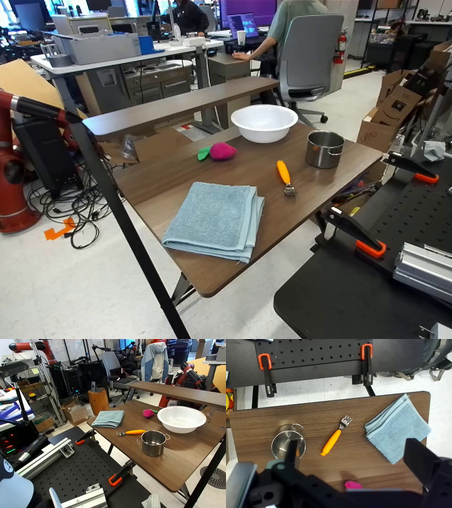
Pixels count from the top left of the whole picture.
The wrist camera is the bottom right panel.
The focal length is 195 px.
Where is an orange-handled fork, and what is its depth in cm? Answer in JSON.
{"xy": [335, 436], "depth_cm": 61.6}
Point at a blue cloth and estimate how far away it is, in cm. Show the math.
Position in the image: (397, 430)
Edges: (375, 447), (418, 413)
Apparent size = √((418 − 375)² + (447 − 413)²) = 55 px
True size ≈ 16.4 cm
Depth = focal length × true size / apparent size = 195 × 16.4 / 55 = 58.1 cm
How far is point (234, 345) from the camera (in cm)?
49.5
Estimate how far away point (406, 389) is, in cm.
137.8
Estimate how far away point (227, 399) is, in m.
1.05
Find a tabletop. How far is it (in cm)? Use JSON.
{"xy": [319, 413], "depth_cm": 60.1}
